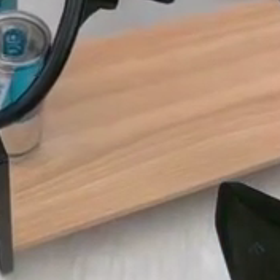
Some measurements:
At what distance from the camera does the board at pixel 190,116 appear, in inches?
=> The board at pixel 190,116 sits about 20 in away.
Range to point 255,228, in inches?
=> It's roughly 4 in from the lens.
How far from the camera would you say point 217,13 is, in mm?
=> Close to 619 mm.
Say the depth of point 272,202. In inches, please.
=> Close to 4 in.
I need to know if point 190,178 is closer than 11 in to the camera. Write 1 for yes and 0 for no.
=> 0
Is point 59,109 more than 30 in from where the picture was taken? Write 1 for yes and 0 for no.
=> 0
